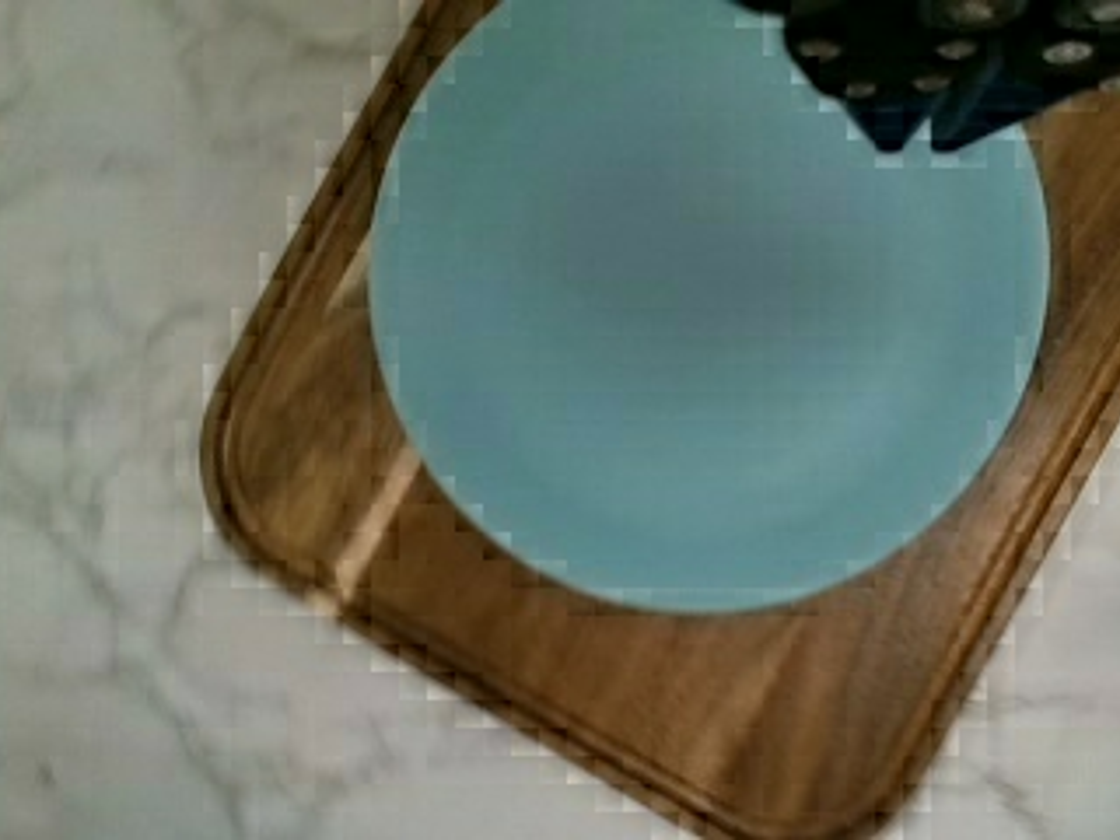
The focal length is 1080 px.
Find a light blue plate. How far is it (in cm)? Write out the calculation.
Location: (712, 306)
Edge pixels: (387, 176), (993, 450)
Apparent size = sqrt((993 - 387)**2 + (450 - 176)**2) = 665 px
Real size ~ 25.0 cm
Depth = focal length * real size / apparent size = 1080 * 25.0 / 665 = 40.6 cm
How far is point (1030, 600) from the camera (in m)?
0.415
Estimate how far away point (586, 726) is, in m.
0.419
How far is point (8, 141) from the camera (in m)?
0.473
